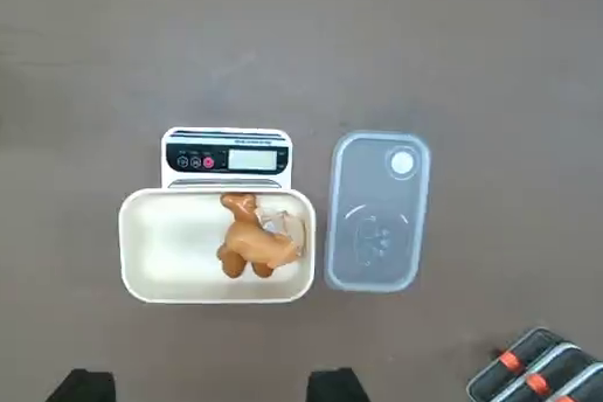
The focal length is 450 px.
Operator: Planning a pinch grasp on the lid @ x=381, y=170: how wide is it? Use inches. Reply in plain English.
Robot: To grasp the lid @ x=381, y=170, the gripper must open about 4.5 in.
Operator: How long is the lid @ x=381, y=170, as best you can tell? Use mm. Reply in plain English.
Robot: The true length of the lid @ x=381, y=170, not its pixel size, is 192 mm.
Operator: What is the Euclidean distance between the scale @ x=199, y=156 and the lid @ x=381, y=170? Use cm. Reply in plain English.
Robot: Going straight from the scale @ x=199, y=156 to the lid @ x=381, y=170 covers 21.6 cm.
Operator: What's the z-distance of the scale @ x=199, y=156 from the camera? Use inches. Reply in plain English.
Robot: From the lens, the scale @ x=199, y=156 is about 20.3 in away.
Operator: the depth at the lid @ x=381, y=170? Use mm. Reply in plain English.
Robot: The lid @ x=381, y=170 is at a depth of 537 mm.
